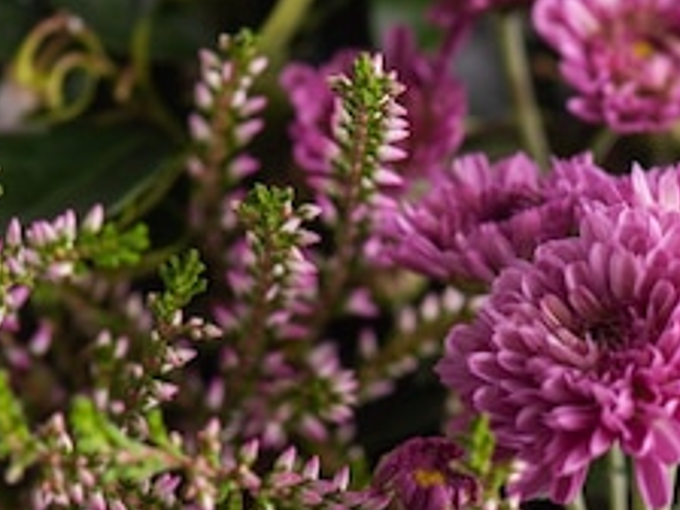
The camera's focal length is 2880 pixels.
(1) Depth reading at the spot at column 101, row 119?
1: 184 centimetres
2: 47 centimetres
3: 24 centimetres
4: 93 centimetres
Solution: 2
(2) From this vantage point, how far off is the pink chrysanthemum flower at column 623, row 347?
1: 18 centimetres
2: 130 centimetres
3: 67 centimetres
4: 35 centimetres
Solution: 4
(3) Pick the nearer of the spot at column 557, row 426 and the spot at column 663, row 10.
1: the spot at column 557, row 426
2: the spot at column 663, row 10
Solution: 1
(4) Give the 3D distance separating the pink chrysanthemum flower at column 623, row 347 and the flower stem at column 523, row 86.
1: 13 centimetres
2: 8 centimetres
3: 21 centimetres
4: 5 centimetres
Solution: 1
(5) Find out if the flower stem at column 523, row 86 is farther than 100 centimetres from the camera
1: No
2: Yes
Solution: 1
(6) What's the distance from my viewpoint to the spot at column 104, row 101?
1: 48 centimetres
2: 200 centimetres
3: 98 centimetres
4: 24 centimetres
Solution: 1
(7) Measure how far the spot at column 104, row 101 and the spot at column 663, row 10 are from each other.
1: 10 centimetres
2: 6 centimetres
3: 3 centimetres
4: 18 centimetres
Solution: 1
